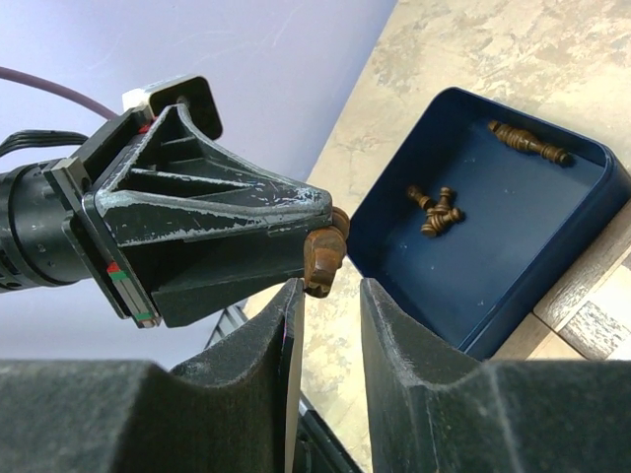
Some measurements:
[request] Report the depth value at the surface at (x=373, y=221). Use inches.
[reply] 17.1
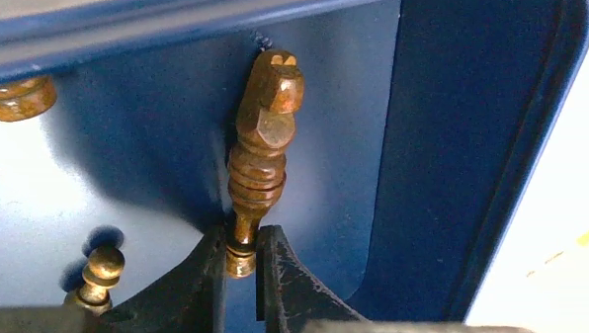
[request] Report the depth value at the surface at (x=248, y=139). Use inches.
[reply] 4.5
